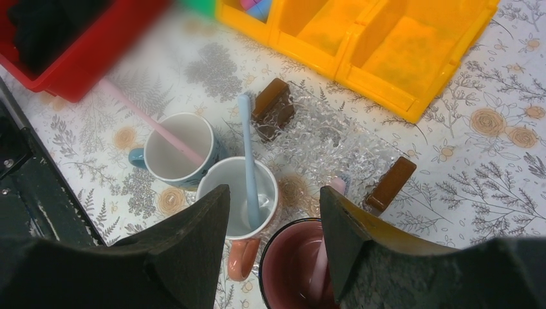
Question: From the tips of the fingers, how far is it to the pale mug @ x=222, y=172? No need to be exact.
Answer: approx 6 inches

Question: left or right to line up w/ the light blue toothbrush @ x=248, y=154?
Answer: Looks like left.

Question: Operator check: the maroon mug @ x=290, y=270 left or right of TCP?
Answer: For the maroon mug @ x=290, y=270, it's right.

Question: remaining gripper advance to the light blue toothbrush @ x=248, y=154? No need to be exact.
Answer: About 4 inches.

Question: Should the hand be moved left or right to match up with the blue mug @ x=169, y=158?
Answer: For the blue mug @ x=169, y=158, it's left.

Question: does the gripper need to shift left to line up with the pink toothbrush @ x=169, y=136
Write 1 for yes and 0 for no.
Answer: 1

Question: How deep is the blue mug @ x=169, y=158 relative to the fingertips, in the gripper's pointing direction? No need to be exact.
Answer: The blue mug @ x=169, y=158: 5 inches.

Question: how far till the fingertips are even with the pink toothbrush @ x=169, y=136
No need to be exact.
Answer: About 6 inches.

